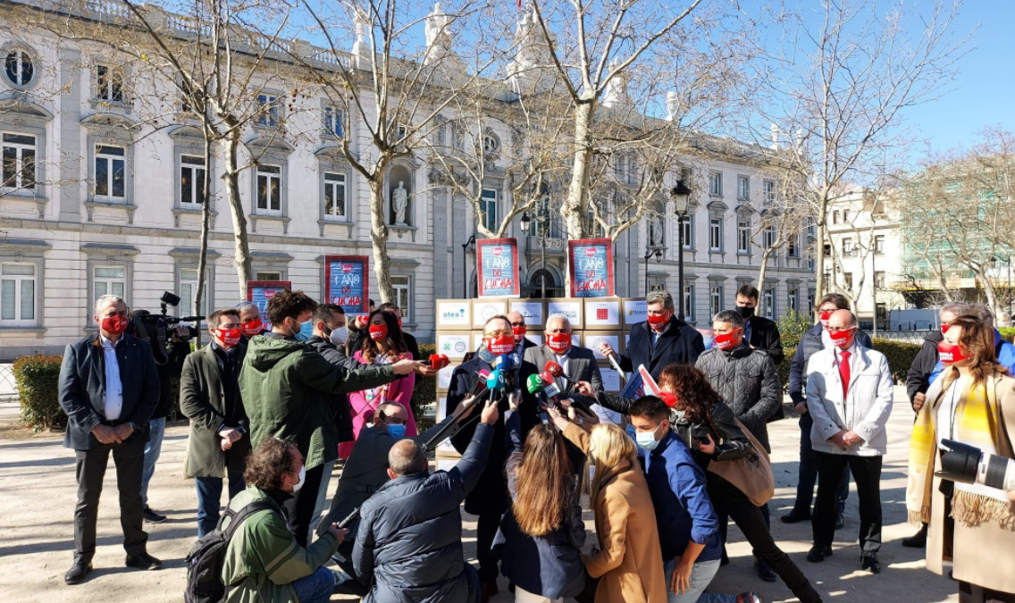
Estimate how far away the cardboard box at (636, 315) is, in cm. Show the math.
Opposite edges: (628, 297), (628, 329)
Actual span ≈ 32.2 cm
Span in pixels = 329 − 297 = 32 px
Focal length ≈ 710 px
Distance = focal length × actual span ÷ span in pixels = 710 × 32.2 ÷ 32 = 714.4 cm
